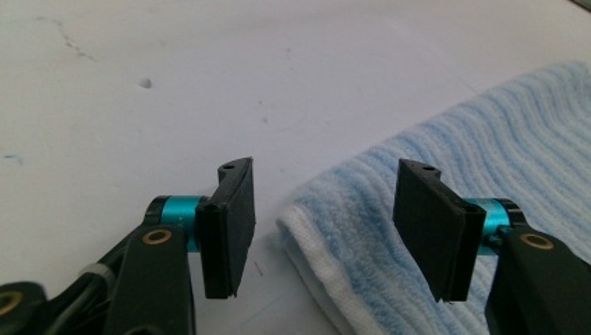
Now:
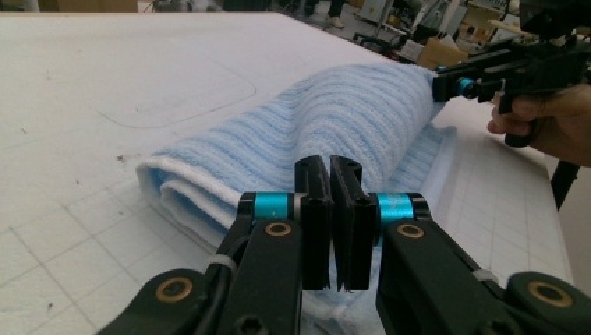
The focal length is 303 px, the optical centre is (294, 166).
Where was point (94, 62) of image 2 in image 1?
[308, 77]
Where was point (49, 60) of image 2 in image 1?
[256, 75]
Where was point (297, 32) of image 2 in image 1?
[531, 0]
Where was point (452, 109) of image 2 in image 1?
out of view
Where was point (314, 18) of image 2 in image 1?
out of view
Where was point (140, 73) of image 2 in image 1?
[371, 104]
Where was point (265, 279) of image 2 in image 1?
on the gripper
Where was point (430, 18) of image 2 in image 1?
out of view
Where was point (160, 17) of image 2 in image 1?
out of view
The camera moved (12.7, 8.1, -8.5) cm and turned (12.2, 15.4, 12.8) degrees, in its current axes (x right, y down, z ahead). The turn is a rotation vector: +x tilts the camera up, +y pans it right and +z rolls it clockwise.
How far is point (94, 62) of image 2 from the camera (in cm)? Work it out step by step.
In image 1: (308, 77)
Lens distortion: small
With the camera's turn undone = (308, 77) rotated by (-12.2, -15.4, -12.8) degrees = (214, 150)
Parallax in x = 214 − 94 = 120 px
Pixels from centre = 214 − 294 = -80 px
Depth = (focal length × move right − pixels from centre × move ahead) ÷ parallax = (303 × 12.7 − (-80) × (-8.5)) ÷ 120 = (3848.1 − 680) ÷ 120 = 3168.1 ÷ 120 = 26.4 cm
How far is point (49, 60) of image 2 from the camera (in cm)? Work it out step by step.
In image 1: (256, 75)
Lens distortion: small
With the camera's turn undone = (256, 75) rotated by (-12.2, -15.4, -12.8) degrees = (158, 158)
Parallax in x = 158 − 49 = 109 px
Pixels from centre = 158 − 294 = -136 px
Depth = (focal length × move right − pixels from centre × move ahead) ÷ parallax = (303 × 12.7 − (-136) × (-8.5)) ÷ 109 = (3848.1 − 1156) ÷ 109 = 2692.1 ÷ 109 = 24.7 cm
